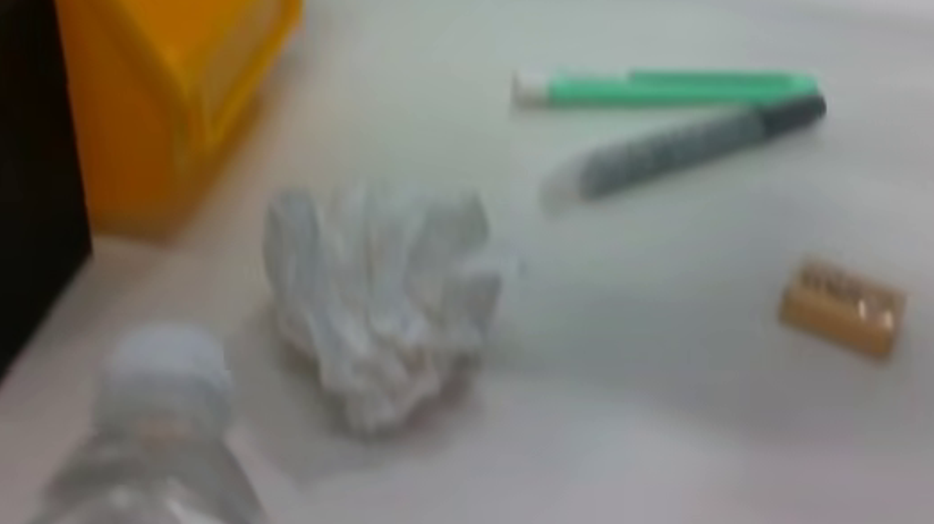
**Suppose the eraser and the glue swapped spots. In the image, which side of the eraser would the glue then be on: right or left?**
right

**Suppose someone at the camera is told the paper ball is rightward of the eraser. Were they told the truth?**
no

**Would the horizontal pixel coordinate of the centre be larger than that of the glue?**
no

